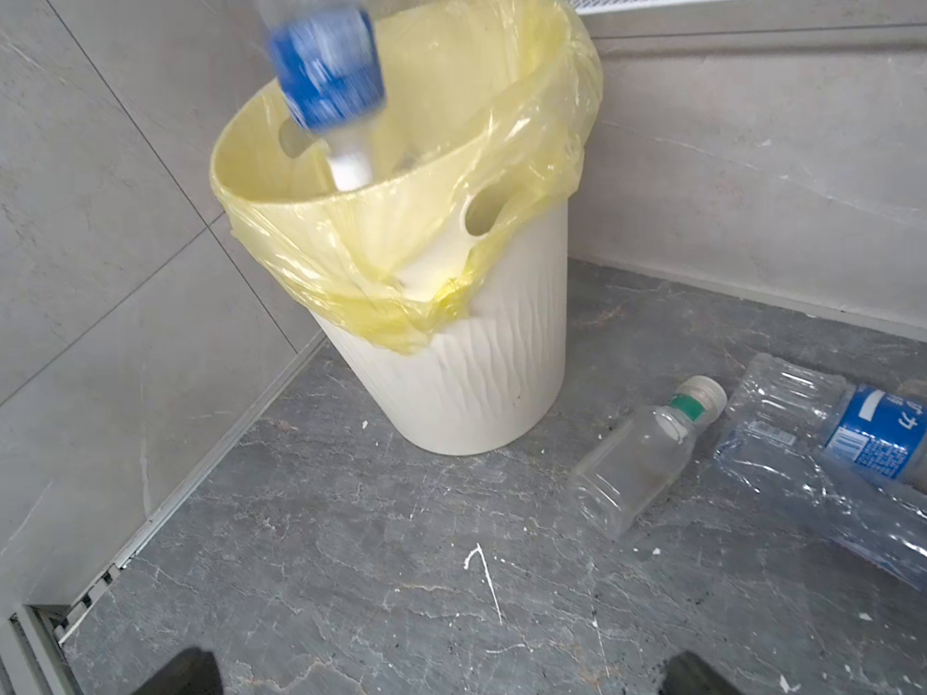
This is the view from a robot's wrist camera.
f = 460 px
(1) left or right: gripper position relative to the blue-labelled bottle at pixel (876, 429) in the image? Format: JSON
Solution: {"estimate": "left"}
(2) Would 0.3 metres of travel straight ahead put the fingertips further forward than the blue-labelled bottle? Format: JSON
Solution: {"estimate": true}
